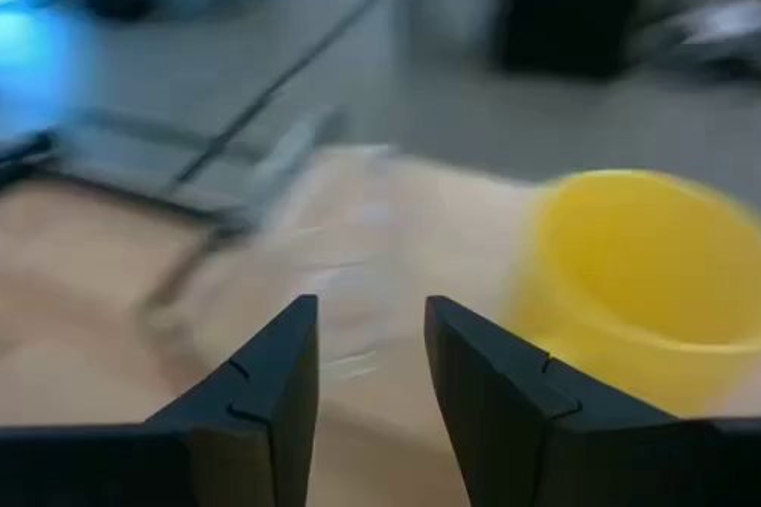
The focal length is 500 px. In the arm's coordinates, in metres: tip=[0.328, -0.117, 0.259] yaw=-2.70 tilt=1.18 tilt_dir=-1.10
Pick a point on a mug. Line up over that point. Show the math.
Mug: at (656, 288)
Spot straight below the gripper: below the image
Error right in the image: about 0.114 m
Error up in the image: about 0.063 m
Image right, in the arm's axes = (cos(yaw), sin(yaw)) = (cos(-2.70), sin(-2.70)) = (-0.904, -0.427)
Image up, in the arm's axes = (-sin(yaw), cos(yaw)) = (0.427, -0.904)
Move = error right * image right + error up * image up = 0.114 * (-0.904, -0.427) + 0.063 * (0.427, -0.904) = (-0.076, -0.106) m
Target = tip + move = (0.328, -0.117) + (-0.076, -0.106) = (0.252, -0.223) m
Length of the move = sqrt((-0.076)^2 + (-0.106)^2) = 0.130 m
Lined up before the move (within 0.02 m)? 0.130 >= 0.02, so no
